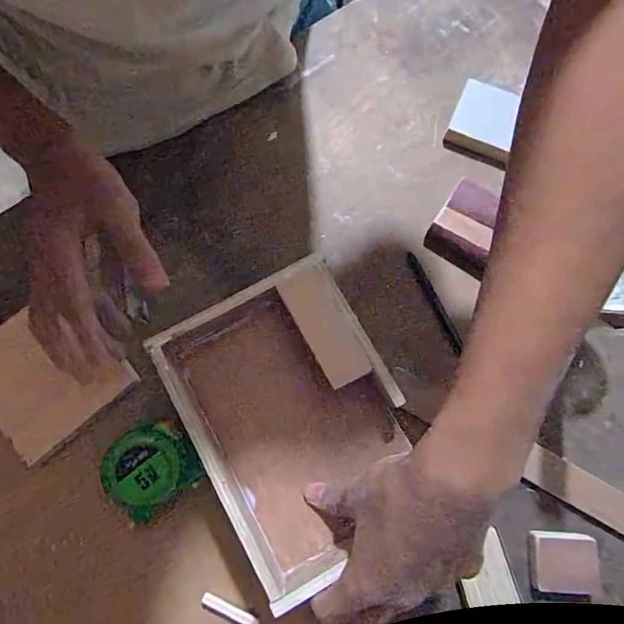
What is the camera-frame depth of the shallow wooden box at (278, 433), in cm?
33.0
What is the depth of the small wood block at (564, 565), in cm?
36.9
